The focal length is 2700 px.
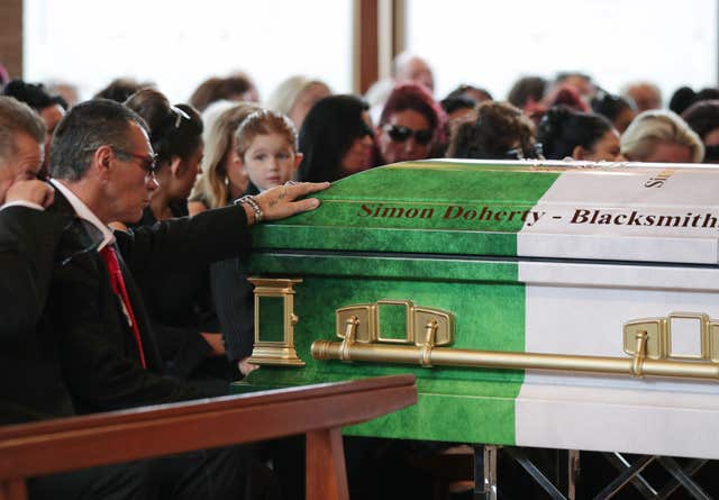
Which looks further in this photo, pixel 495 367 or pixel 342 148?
pixel 342 148

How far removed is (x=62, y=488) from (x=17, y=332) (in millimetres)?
375

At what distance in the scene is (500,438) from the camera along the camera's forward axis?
601 cm

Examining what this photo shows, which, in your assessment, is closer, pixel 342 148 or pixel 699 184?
pixel 699 184

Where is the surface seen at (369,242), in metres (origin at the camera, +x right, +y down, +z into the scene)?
(0.02, -0.02, 6.20)

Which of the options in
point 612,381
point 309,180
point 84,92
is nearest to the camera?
point 612,381

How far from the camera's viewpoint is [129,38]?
21.0 meters

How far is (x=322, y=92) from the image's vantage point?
14.3m

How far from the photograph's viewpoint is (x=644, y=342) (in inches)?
226

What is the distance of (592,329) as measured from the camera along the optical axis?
5.89m

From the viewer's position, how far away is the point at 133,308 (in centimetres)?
687

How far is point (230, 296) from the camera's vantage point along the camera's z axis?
7.43 meters

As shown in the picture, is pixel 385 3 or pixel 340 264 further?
pixel 385 3

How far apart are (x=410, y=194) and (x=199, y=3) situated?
1568 centimetres

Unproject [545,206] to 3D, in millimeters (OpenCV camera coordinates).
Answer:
(411, -97, 5971)

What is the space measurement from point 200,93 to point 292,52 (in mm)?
7395

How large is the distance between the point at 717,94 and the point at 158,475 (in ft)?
29.8

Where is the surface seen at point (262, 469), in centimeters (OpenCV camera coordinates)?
(-24, 53, 654)

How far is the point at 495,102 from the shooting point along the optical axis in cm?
1039

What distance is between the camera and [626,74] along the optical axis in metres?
23.2

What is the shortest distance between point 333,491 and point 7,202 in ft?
6.64

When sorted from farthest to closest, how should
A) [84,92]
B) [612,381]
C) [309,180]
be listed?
1. [84,92]
2. [309,180]
3. [612,381]

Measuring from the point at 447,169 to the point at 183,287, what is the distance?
106 inches
